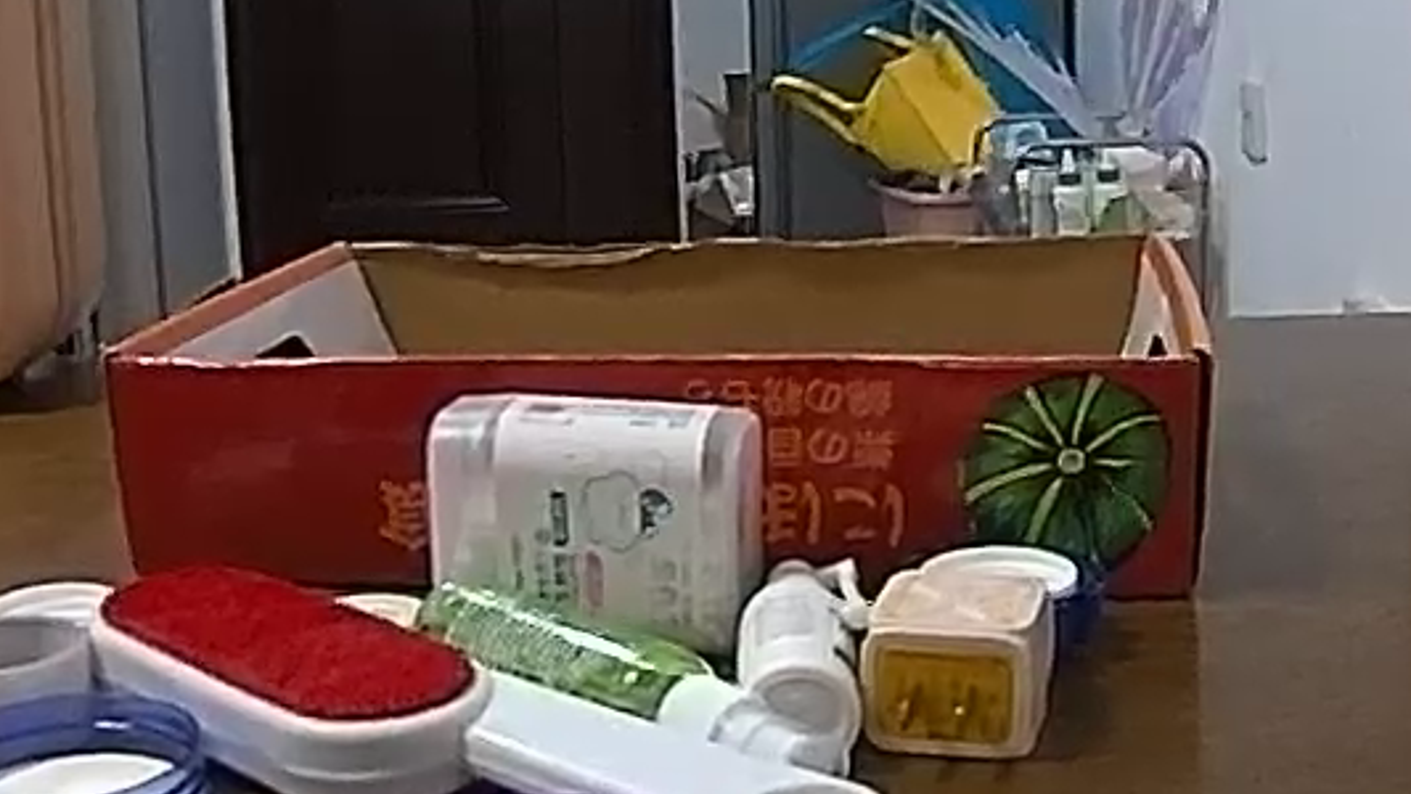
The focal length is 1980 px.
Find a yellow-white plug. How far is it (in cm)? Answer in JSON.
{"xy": [954, 670], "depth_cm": 44.8}
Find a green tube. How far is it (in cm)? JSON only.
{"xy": [551, 652], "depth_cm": 45.6}
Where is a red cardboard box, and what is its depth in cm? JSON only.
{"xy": [273, 445], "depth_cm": 56.9}
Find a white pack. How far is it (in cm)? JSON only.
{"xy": [591, 512], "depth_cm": 51.1}
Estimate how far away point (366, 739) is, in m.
0.417
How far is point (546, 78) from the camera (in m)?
5.163
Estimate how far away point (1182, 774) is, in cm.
44.0
